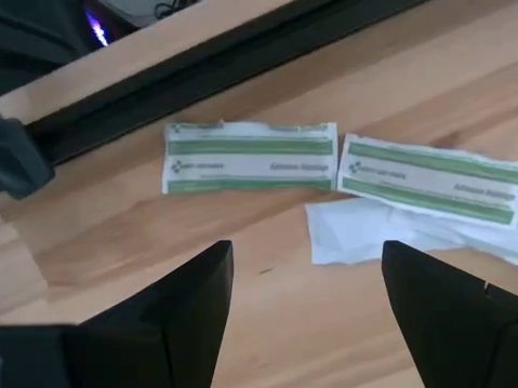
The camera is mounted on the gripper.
[request] What two moves in the plane at right angles to the fingers would put the TCP in line with the narrow white strip packet seen at column 244, row 156?
Options: left by 1.1 inches, up by 0.6 inches | right by 1.1 inches, up by 0.6 inches
[reply] left by 1.1 inches, up by 0.6 inches
[request] Which way is the plain white squarish sachet seen at column 353, row 225, left or right of the gripper jaws?
Options: left | right
[reply] right
[request] How far from the camera would you say the plain white squarish sachet seen at column 353, row 225 is?
Options: 4.7 inches | 6.9 inches
[reply] 6.9 inches
[request] How far is the narrow white strip packet seen at column 244, row 156 beyond where the jaws currently end, along the gripper axis?
Options: 2.7 inches | 0.6 inches | 1.3 inches
[reply] 2.7 inches
